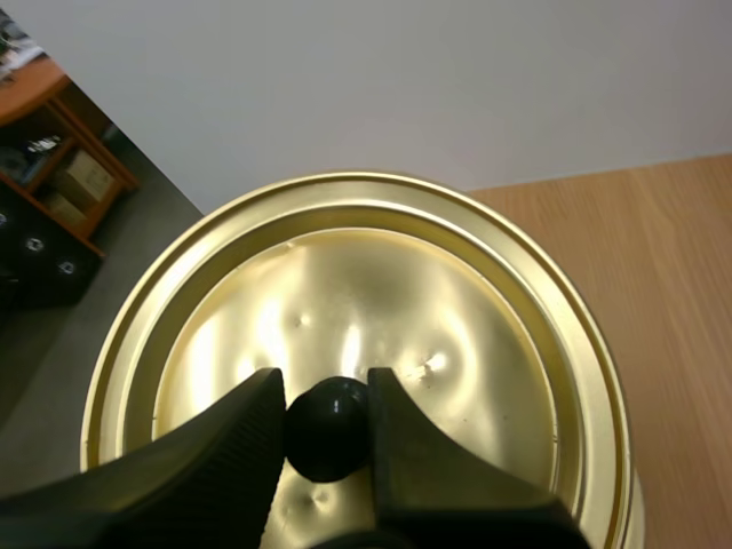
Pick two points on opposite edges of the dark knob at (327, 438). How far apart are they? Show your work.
Physical size ≈ 2.7 cm
Endpoints: (327, 379), (327, 482)
Size in the image = 482 − 379 = 103 px
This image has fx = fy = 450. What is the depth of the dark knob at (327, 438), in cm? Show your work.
Depth = focal length × physical size / size in the image = 450 × 2.7 / 103 = 11.8 cm
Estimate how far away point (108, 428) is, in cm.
13.7
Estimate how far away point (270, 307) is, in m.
0.15
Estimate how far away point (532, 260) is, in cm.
13.5
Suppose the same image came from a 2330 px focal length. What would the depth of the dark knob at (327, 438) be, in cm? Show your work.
Depth = focal length × physical size / size in the image = 2330 × 2.7 / 103 = 61.1 cm
